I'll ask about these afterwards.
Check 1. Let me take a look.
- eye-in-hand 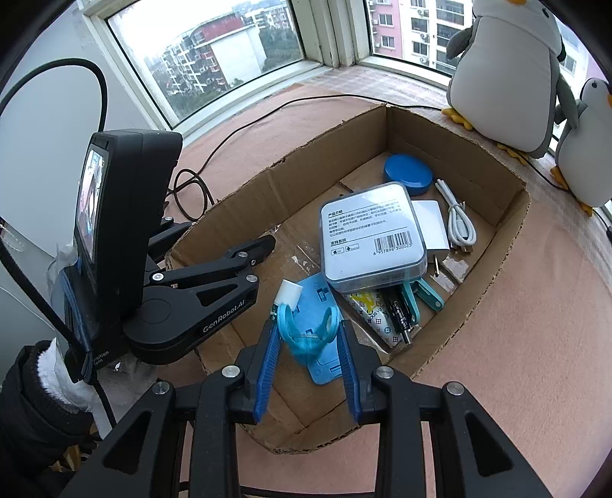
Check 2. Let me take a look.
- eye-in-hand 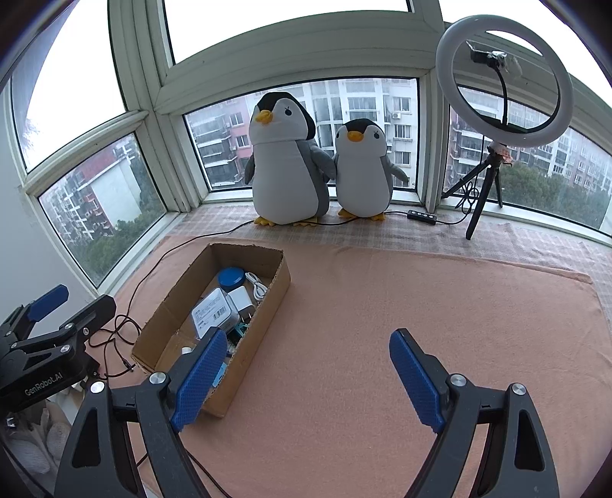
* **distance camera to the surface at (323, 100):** 0.440 metres
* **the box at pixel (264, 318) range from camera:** 0.326 metres
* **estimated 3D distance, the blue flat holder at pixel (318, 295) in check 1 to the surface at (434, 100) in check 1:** 0.398 metres
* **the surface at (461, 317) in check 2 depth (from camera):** 0.301 metres
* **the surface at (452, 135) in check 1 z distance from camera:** 0.160 metres
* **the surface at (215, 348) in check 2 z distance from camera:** 0.097 metres
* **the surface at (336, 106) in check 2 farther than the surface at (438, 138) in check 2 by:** 0.067 metres
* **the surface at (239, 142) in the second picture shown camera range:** 0.576 metres
